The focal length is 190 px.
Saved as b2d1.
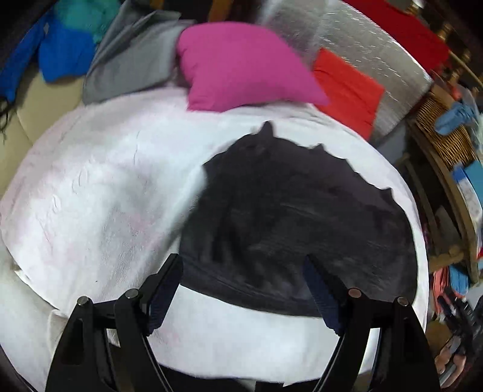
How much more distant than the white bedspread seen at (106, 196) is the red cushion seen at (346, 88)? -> It's 41 cm deeper.
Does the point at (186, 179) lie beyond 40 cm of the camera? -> No
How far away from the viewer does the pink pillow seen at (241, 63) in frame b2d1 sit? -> Around 35 cm.
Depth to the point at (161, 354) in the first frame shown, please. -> It's about 16 cm away.
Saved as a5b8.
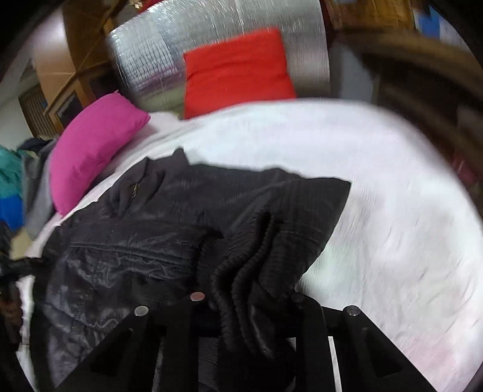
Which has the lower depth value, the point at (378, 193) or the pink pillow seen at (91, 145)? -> That would be the point at (378, 193).
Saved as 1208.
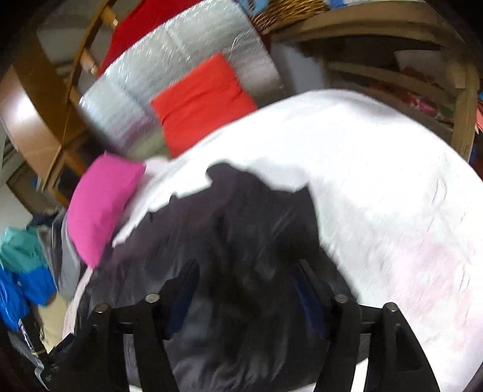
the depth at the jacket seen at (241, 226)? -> The jacket seen at (241, 226) sits about 18 cm away.
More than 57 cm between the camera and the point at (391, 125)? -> No
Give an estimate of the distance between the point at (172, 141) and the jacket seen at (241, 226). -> About 64 cm, straight-line.
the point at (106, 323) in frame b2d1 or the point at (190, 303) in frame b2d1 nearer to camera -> Should be the point at (106, 323) in frame b2d1.
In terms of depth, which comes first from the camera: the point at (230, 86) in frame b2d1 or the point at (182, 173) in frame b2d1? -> The point at (182, 173) in frame b2d1 is in front.
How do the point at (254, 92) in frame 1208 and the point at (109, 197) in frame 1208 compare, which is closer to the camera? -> I'd say the point at (109, 197) in frame 1208.
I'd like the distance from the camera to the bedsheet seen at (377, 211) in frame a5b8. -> The bedsheet seen at (377, 211) in frame a5b8 sits about 16 cm away.
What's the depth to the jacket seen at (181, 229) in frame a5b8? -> The camera is 16 cm from the jacket seen at (181, 229) in frame a5b8.
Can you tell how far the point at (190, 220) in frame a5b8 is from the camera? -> About 18 cm from the camera.
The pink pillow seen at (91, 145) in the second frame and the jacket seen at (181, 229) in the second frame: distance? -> Approximately 39 cm.
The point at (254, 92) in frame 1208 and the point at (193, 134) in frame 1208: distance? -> Estimated: 37 cm.
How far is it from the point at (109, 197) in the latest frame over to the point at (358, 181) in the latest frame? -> Approximately 58 cm.
